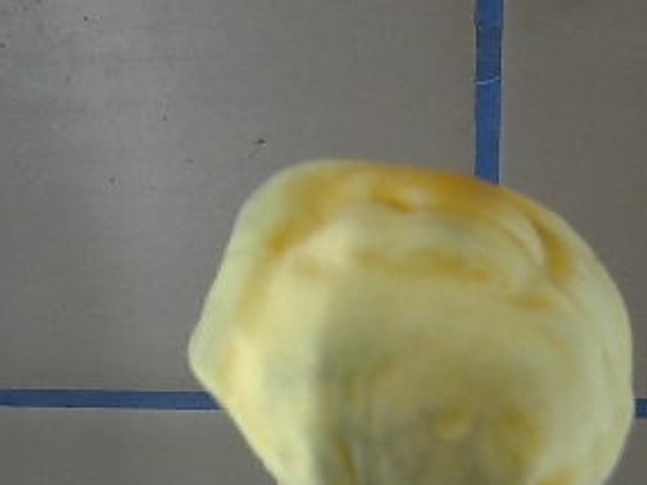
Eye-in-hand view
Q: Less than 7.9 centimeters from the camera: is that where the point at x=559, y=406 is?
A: no
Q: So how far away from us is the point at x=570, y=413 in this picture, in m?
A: Maybe 0.155 meters.
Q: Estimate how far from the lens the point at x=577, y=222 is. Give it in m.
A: Roughly 0.440 meters.
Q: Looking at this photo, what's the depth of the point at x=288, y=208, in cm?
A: 17.1 centimeters.
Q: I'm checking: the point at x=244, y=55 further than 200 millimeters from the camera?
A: yes
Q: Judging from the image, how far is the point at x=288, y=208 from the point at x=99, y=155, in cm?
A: Estimated: 29.1 centimeters.
